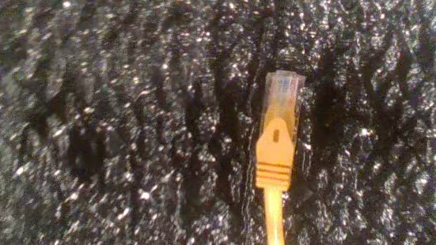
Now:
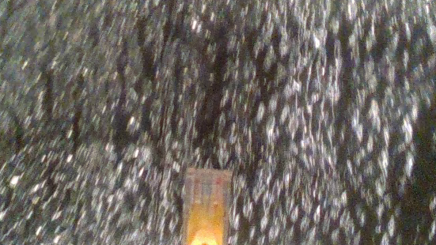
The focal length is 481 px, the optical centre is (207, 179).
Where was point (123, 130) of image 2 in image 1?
[196, 194]
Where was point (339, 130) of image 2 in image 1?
out of view
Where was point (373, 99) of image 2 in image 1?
out of view
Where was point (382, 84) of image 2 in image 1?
out of view
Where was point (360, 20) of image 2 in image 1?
out of view
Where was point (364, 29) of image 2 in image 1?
out of view
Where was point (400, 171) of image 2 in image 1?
out of view
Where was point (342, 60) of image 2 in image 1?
out of view
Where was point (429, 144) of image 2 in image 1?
out of view
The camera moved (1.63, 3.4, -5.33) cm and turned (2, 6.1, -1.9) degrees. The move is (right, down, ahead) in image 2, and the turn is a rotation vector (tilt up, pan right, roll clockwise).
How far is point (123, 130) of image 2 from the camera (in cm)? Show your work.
Match in image 1: (196, 194)
Lens distortion: small
Corrected for the turn = (196, 194) rotated by (-2, -6.1, 1.9) degrees = (144, 210)
Shift in y = 210 - 130 = 80 px
Pixels from centre = 210 - 179 = 31 px
Depth = (focal length · move down - pixels from centre · move ahead) / shift = (481 · 3.4 - 31 · (-5.33)) / 80 = (1635.4 - (-165.23)) / 80 = 1800.63 / 80 = 22.5 cm
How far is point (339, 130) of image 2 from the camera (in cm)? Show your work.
Match in image 1: out of view, so can't triangulate
Depth ≈ 24.3 cm
